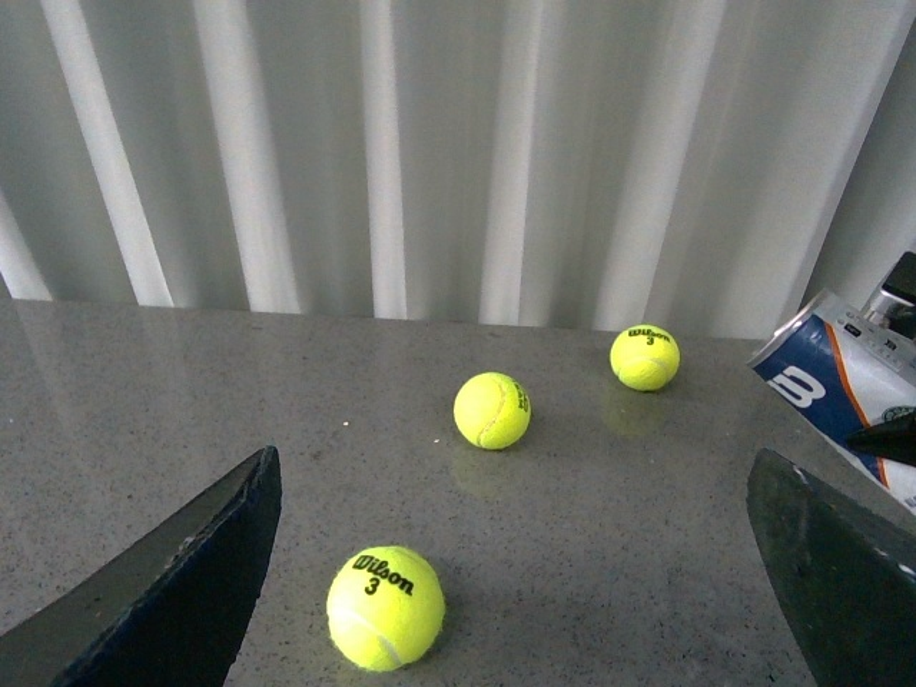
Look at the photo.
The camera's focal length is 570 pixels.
L/R of the can near (840, 368) w.r.t. gripper: right
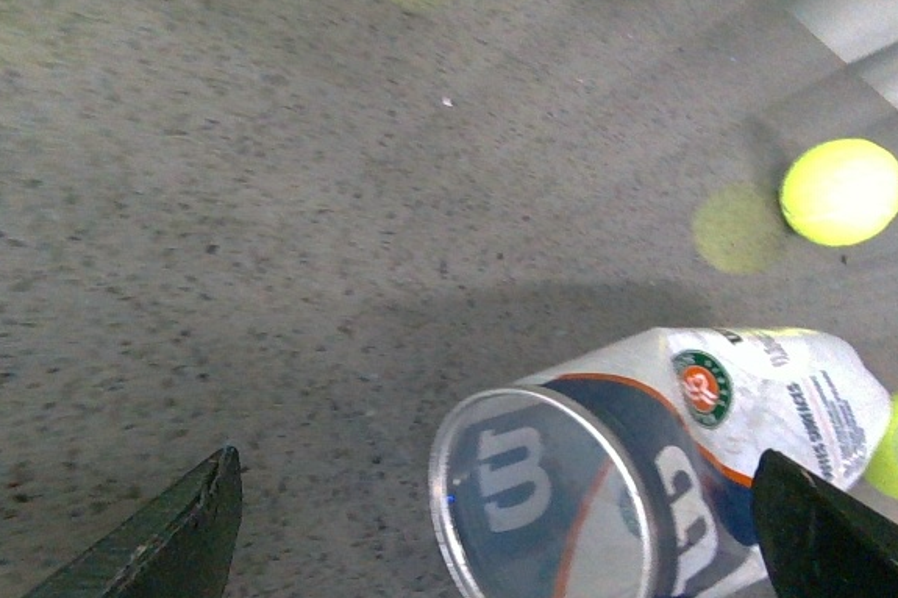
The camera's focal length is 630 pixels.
L/R of the tennis ball near (845, 186) w.r.t. gripper: right
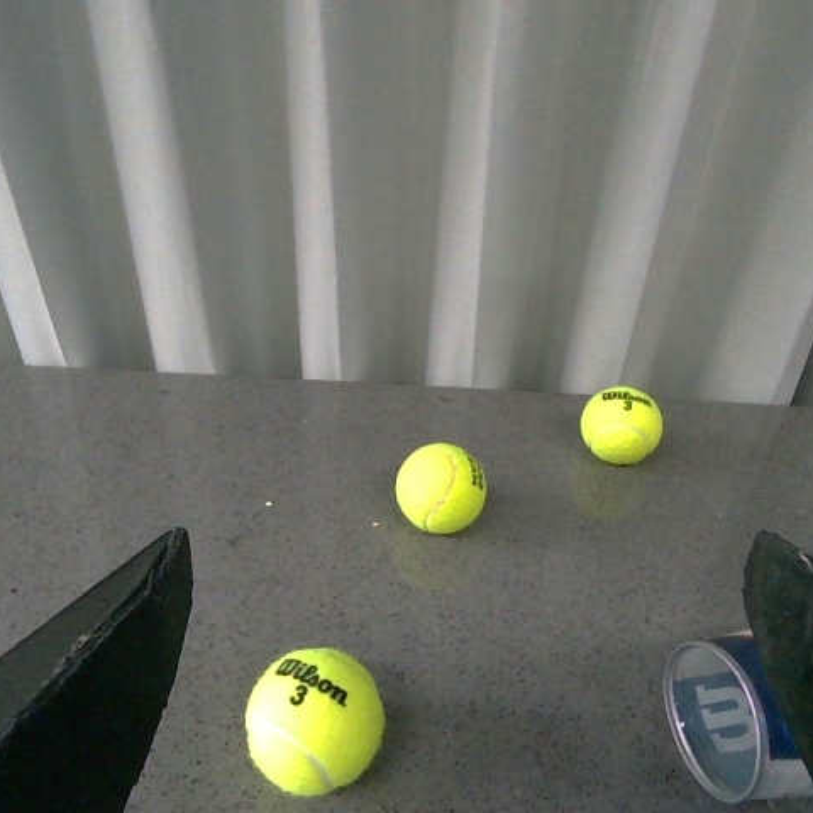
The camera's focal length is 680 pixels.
L/R of the tennis ball near (317, 718) w.r.t. gripper: left
